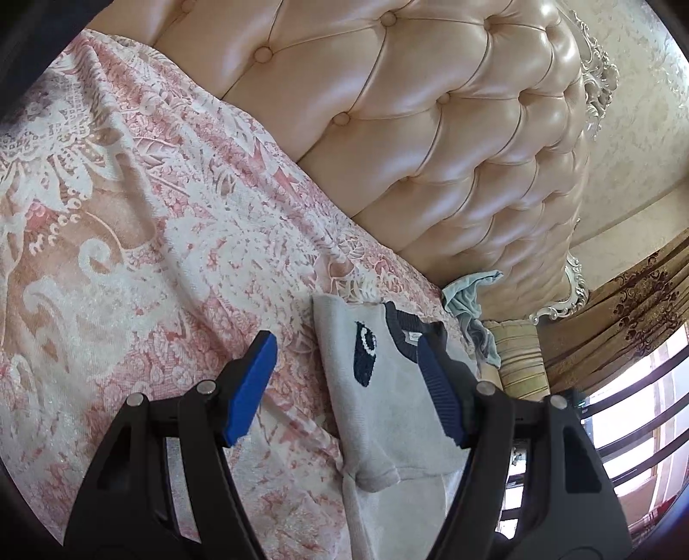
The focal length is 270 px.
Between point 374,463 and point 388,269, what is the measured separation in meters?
0.275

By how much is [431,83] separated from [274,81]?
0.191m

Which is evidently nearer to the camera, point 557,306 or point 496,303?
point 496,303

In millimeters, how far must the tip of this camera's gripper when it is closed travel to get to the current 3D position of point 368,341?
86

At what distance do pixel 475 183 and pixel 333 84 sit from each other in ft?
0.912

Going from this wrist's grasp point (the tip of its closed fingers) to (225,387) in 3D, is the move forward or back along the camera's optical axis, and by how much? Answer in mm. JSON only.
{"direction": "back", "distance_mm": 55}

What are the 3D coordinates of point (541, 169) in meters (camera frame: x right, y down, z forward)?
(0.376, -0.202, 0.383)

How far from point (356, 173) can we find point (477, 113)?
0.658 ft

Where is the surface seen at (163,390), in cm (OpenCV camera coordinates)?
(-7.1, 4.5, 7.8)

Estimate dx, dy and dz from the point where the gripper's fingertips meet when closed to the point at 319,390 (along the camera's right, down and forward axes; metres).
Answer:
(-0.018, 0.042, 0.032)

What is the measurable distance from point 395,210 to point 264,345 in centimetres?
36.0

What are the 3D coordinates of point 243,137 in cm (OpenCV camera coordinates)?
(-9.4, -12.4, 20.7)

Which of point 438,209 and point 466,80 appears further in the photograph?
point 438,209

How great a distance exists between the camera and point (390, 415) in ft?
0.640

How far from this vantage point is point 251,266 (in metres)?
0.158

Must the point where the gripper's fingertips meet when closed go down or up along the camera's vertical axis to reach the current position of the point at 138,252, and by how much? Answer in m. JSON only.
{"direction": "up", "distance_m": 0.044}

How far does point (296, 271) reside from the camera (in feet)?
0.638

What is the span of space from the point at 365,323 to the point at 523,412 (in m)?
0.178

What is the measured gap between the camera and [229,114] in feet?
0.651

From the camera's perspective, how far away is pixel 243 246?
15.8 cm

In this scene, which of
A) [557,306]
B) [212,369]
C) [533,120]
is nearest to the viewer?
[212,369]

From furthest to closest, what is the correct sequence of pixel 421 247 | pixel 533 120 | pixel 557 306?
pixel 557 306
pixel 421 247
pixel 533 120

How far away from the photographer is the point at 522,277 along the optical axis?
711 mm

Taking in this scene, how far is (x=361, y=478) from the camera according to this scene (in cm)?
13.4

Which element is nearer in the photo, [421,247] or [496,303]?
[421,247]

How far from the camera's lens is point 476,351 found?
0.594 metres

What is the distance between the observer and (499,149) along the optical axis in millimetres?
338
